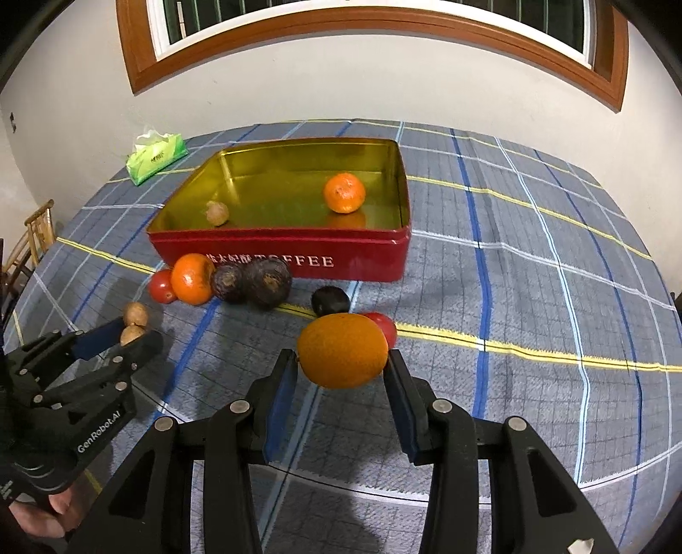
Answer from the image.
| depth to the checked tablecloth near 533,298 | 0.184 m. |
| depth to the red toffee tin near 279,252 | 0.190 m. |
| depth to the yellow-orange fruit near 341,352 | 0.103 m. |
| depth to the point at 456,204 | 0.266 m. |
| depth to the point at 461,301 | 0.187 m. |
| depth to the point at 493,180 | 0.306 m. |
